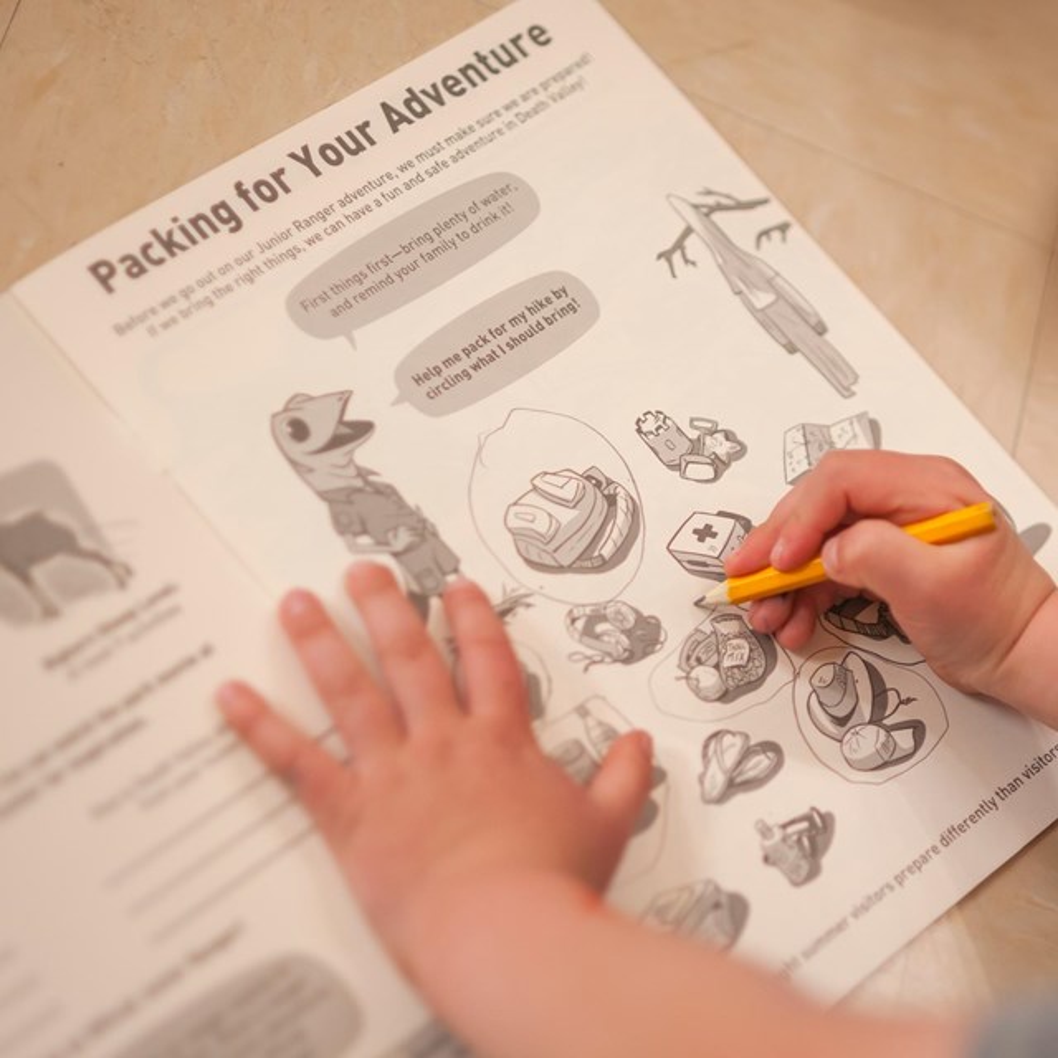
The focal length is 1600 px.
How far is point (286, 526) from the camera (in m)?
0.452
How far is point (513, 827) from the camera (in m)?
0.418
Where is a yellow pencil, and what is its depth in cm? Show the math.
Pixel: (817, 572)
Edges: (695, 602), (992, 513)
Size in pixels = √((992 - 695)² + (602 - 513)²) = 310 px
Actual size ≈ 8.9 cm
Distance = focal length · actual size / size in pixels = 1600 · 8.9 / 310 = 45.9 cm
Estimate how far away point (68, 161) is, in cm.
48.9
